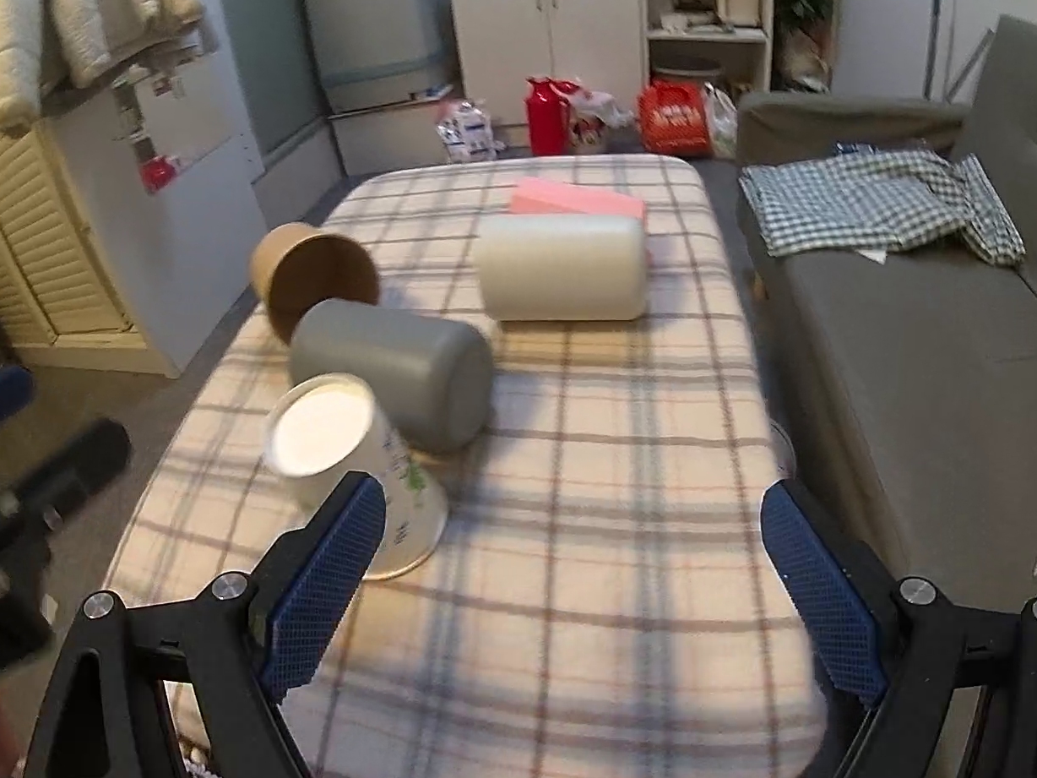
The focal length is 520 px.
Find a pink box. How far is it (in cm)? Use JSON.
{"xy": [534, 198], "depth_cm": 36.5}
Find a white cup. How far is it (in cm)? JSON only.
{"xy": [328, 431], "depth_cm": 19.2}
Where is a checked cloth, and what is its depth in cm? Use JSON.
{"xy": [596, 671], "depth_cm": 18.3}
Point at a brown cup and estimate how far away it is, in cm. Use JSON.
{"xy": [305, 267], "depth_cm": 37.1}
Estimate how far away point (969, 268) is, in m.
0.696
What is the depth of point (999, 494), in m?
0.399
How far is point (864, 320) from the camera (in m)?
0.624
